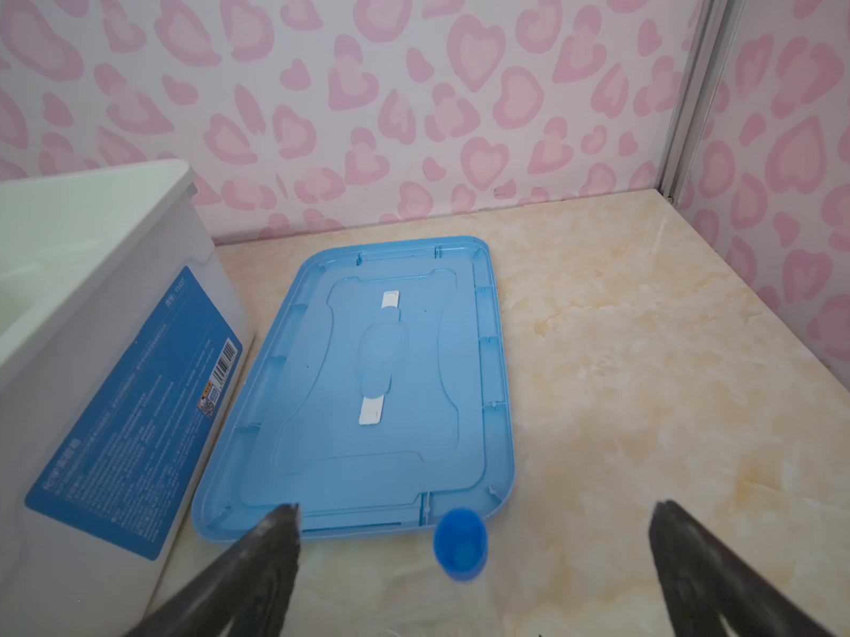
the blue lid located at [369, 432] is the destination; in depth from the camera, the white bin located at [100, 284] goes farther
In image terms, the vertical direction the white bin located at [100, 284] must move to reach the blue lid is down.
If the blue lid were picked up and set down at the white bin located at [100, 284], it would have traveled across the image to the left.
